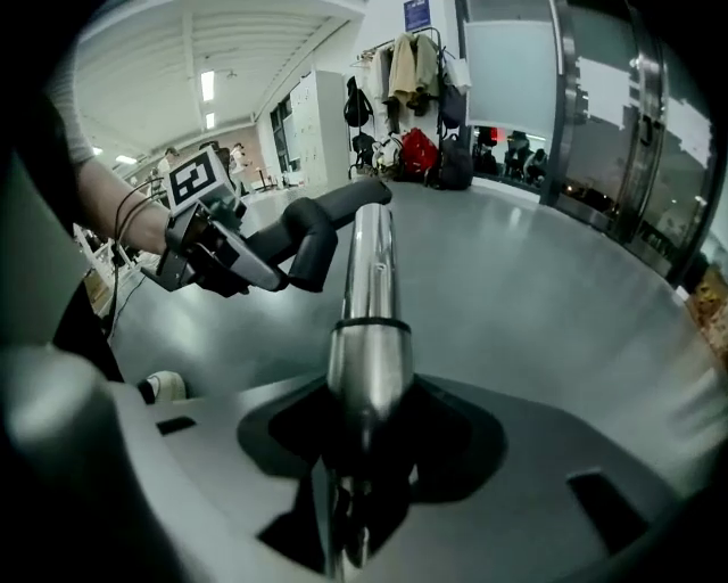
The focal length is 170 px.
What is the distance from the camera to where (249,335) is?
0.298 metres

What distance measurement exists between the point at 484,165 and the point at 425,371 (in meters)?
2.189

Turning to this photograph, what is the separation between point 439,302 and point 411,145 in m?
1.500

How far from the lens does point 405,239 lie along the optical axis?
54.9cm

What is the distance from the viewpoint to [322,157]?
2.020 metres

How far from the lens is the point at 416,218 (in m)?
0.709

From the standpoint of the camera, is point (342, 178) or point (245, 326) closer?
point (245, 326)

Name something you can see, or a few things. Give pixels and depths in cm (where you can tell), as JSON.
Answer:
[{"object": "red bag", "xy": [420, 154], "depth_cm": 118.6}, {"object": "vacuum cleaner wand", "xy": [366, 286]}, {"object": "coat rack", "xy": [410, 70]}]

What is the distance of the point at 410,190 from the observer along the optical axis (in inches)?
46.61

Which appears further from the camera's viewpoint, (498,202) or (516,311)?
(498,202)

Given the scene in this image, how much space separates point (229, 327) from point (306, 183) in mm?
3124

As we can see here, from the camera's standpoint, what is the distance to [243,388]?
216 millimetres

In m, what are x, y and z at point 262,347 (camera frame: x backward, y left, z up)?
(-0.278, 0.201, -0.111)

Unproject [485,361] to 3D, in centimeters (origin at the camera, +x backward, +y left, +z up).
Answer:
(-23.1, -18.3, -11.7)

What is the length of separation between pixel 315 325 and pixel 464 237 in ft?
1.836

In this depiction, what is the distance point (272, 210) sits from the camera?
42.59 inches

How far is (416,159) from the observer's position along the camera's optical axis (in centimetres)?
122.8

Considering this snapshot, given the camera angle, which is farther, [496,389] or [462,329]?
[462,329]
